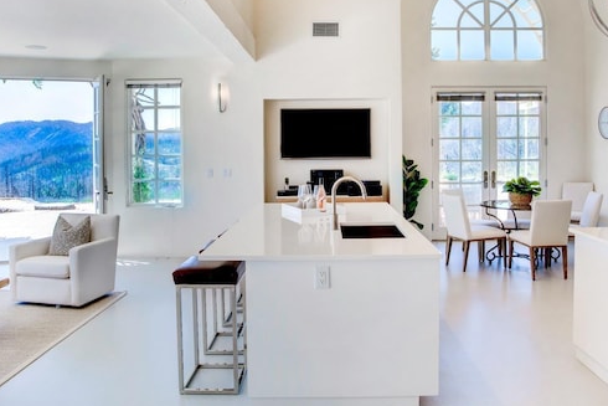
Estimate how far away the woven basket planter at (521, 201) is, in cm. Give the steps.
Edge pixels: (508, 197), (532, 199)
Physical size ≈ 27.2 cm
Size in pixels = √((532 − 508)² + (199 − 197)²) = 24 px
Focal length ≈ 450 px
Depth = focal length × physical size ÷ size in pixels = 450 × 27.2 ÷ 24 = 510.0 cm
